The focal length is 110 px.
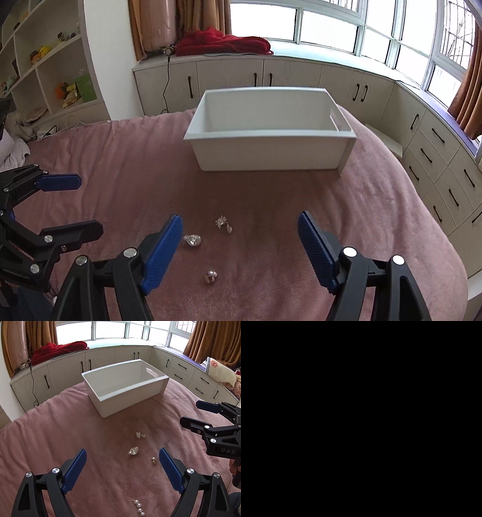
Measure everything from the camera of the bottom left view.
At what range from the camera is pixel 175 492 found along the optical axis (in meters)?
0.20

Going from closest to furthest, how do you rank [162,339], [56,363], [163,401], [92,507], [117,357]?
[92,507] < [163,401] < [56,363] < [117,357] < [162,339]

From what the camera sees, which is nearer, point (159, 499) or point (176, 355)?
point (159, 499)

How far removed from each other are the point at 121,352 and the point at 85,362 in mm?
453

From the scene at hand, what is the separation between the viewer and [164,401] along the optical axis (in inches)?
16.15

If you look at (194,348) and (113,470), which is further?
(194,348)

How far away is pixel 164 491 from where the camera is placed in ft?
0.68

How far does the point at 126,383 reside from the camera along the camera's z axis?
1.565 ft

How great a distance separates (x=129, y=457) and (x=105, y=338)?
1.81 metres

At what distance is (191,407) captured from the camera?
15.54 inches

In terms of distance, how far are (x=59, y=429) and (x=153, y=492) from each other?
337mm

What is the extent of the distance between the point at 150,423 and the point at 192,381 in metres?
1.23

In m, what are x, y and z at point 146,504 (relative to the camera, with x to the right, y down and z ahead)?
(0.063, 0.208, 0.185)

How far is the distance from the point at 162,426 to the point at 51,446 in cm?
36.9

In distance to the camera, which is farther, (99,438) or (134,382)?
(134,382)

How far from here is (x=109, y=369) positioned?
1.288ft

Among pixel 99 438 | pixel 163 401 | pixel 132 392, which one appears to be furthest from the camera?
pixel 163 401

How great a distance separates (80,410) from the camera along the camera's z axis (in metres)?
0.36

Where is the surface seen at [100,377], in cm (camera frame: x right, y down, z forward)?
(-8.0, -16.8, 39.7)

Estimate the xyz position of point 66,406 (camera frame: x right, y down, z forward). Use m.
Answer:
(-0.210, -0.048, 0.366)

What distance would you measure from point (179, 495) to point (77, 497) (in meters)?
0.26

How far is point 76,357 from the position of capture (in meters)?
0.74

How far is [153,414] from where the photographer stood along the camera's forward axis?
36.7 centimetres
